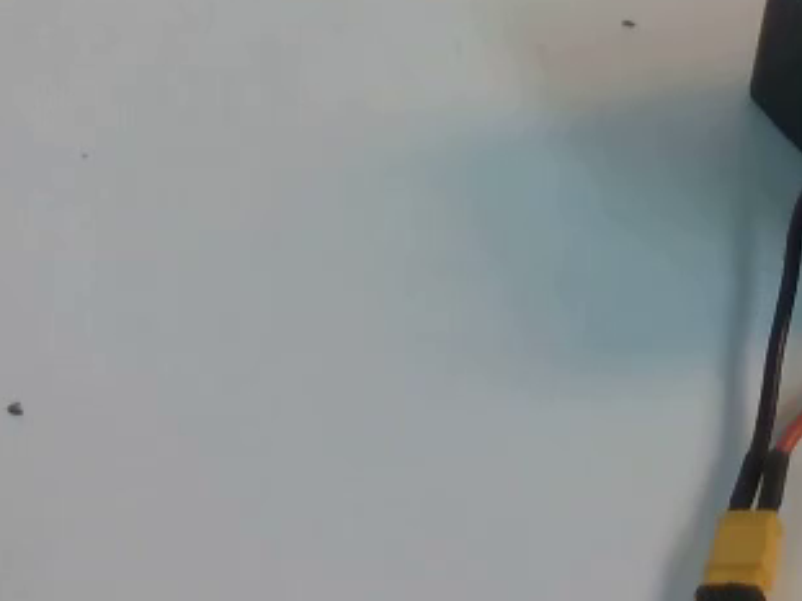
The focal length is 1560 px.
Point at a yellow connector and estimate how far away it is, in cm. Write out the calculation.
Location: (743, 558)
Edge pixels: (711, 543), (780, 556)
Size in the image = √((780 - 711)² + (556 - 543)²) = 70 px
True size ≈ 1.1 cm
Depth = focal length × true size / size in the image = 1560 × 1.1 / 70 = 24.5 cm
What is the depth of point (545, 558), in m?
0.258
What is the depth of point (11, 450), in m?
0.275
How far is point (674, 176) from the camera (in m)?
0.328
